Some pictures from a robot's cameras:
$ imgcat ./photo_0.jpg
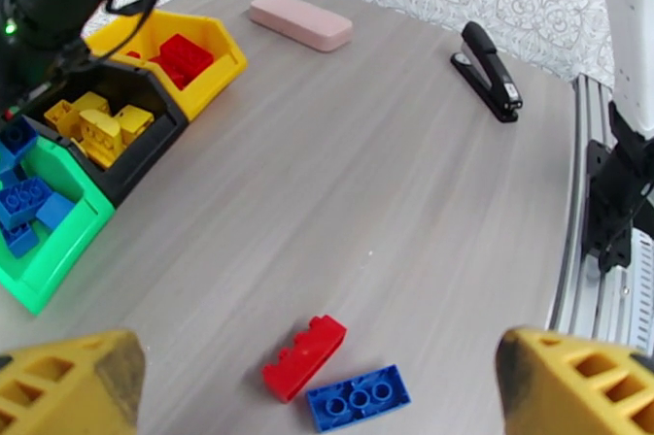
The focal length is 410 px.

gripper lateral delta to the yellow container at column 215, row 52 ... Left by 0.11 m.
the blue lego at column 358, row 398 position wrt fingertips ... Right by 0.03 m, down by 0.16 m, forward by 0.08 m.
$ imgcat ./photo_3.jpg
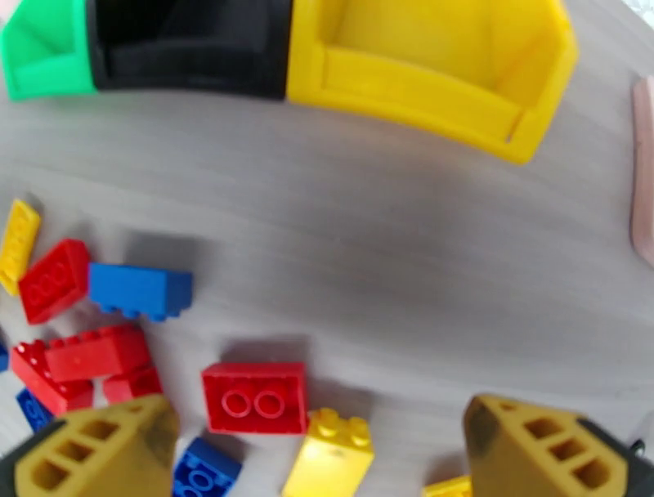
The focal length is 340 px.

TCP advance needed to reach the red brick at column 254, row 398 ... 0.04 m.
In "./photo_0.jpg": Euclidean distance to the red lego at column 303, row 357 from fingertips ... 0.17 m.
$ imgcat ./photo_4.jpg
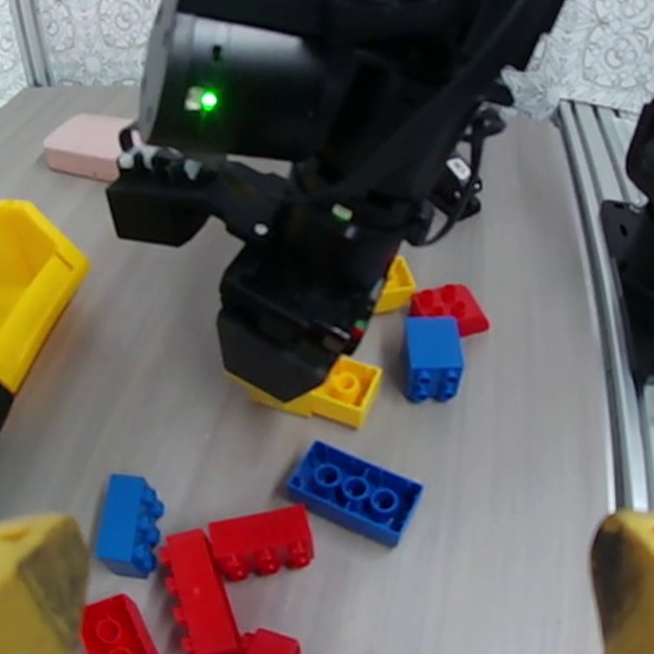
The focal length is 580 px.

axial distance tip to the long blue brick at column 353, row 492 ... 0.15 m.
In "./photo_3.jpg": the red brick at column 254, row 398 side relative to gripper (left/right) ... Left.
